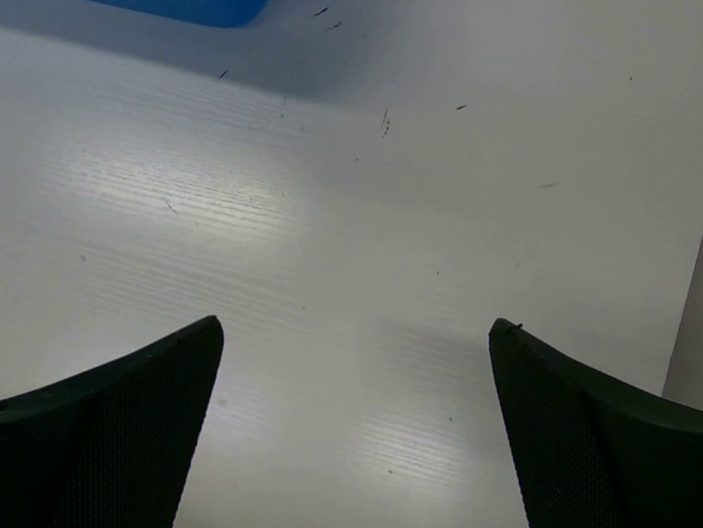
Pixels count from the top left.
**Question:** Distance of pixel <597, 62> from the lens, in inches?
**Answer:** 12.1 in

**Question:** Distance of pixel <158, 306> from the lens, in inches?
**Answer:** 13.0 in

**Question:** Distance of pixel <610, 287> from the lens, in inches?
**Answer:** 12.3 in

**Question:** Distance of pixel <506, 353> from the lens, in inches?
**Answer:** 5.1 in

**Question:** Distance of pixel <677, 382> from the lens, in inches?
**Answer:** 12.2 in

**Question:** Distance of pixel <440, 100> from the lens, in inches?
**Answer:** 12.4 in

